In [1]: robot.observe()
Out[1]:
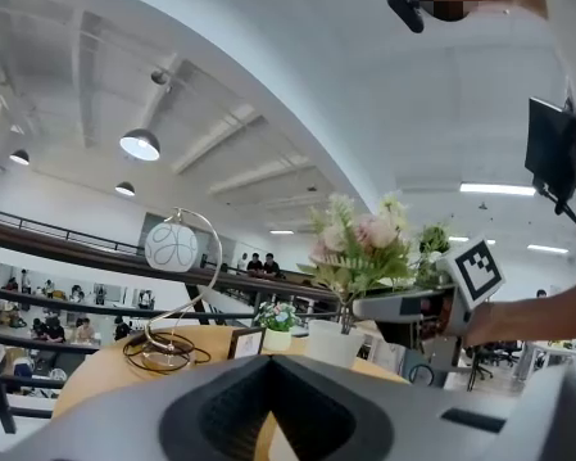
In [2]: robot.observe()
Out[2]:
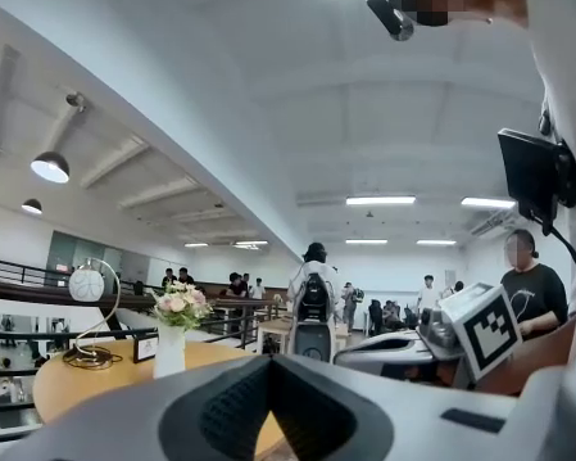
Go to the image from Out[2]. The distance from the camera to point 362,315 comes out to 5.07 m.
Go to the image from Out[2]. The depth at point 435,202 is 4.26 m.
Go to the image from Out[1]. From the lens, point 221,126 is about 3.43 m away.
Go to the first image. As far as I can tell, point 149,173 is 4.56 m from the camera.
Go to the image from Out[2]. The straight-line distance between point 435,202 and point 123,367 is 5.81 m.
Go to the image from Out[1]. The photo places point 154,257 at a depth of 0.36 m.
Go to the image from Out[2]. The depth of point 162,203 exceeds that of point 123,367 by 4.34 m.
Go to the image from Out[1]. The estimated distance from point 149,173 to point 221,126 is 2.77 m.
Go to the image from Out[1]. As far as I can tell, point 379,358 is 2.04 m from the camera.
